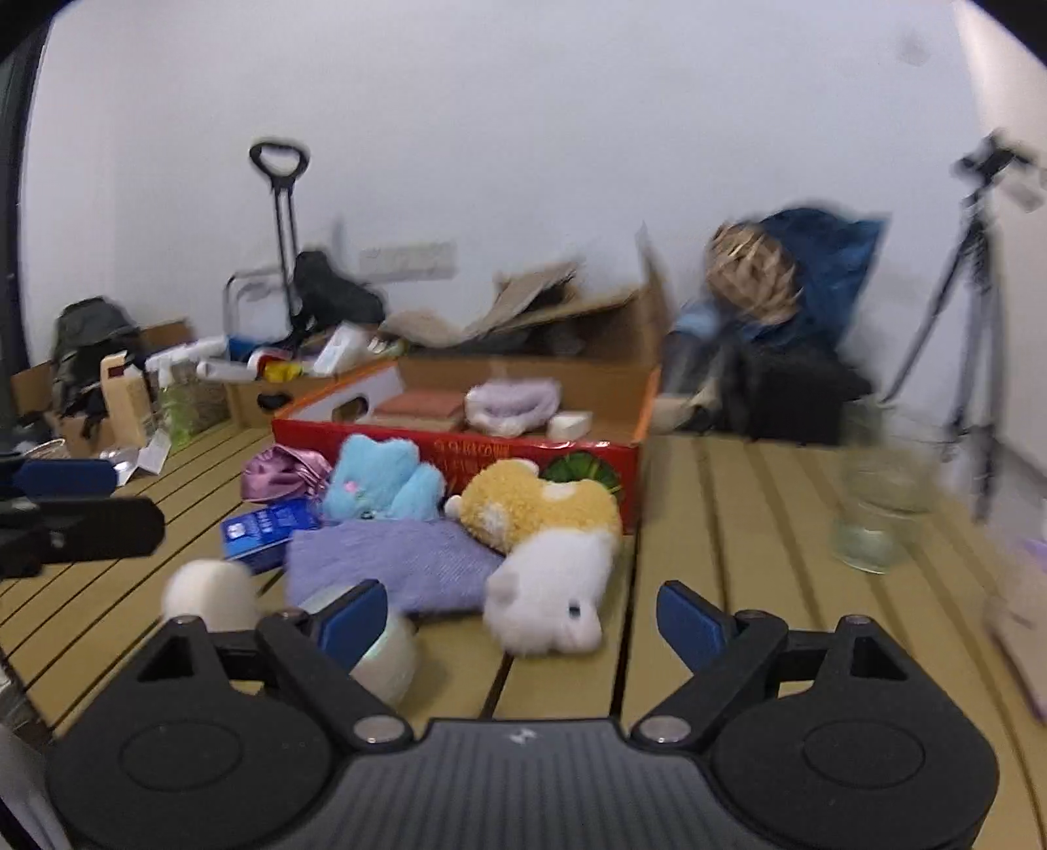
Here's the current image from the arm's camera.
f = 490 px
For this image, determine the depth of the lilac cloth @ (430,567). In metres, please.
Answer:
0.268 m
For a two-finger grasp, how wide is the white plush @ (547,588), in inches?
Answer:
2.3 in
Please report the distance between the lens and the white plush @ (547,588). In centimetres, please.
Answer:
23.4 cm
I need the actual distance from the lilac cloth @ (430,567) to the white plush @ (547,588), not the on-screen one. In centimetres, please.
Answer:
7.2 cm
